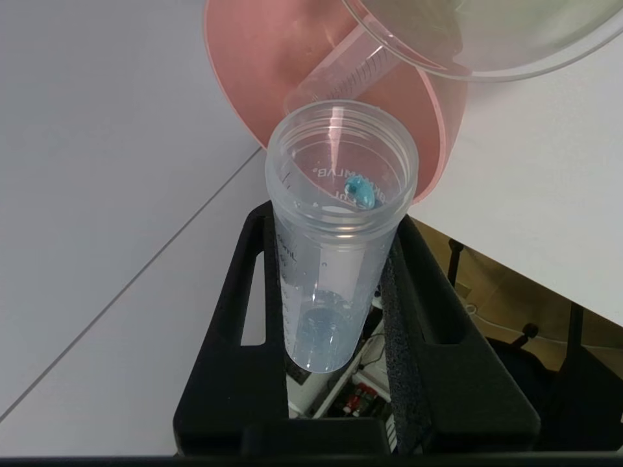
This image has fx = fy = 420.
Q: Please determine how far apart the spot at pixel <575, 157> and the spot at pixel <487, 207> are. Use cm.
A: Around 8.3 centimetres.
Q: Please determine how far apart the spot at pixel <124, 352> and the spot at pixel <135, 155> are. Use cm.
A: Around 21.7 centimetres.
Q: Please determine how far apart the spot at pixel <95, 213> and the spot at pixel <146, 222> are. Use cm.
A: Around 5.4 centimetres.
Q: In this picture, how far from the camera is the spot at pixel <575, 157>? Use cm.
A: Approximately 24.4 centimetres.
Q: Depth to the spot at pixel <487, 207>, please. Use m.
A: Somewhere near 0.322 metres.
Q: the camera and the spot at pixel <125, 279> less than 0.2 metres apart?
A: Nope
